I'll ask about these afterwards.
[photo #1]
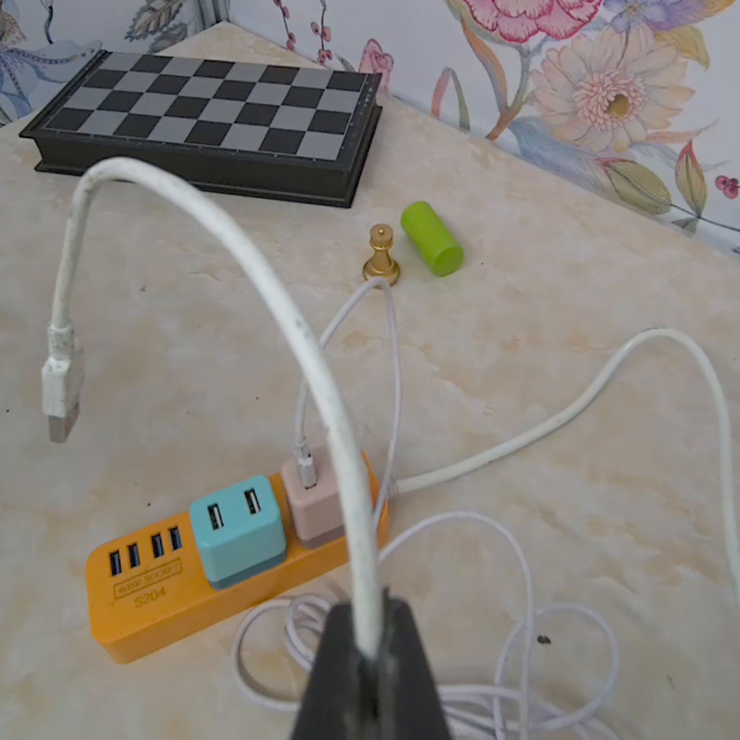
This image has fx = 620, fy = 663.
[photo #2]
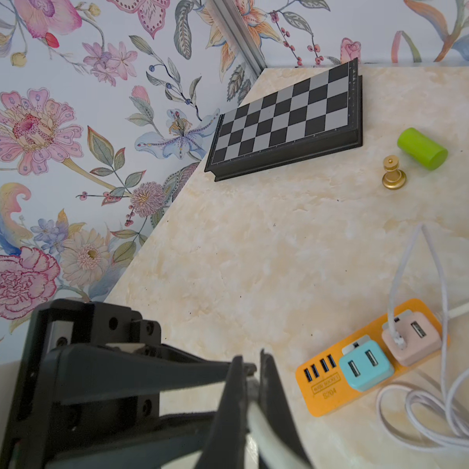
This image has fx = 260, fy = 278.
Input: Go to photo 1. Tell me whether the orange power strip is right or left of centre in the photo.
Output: left
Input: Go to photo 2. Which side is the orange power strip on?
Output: right
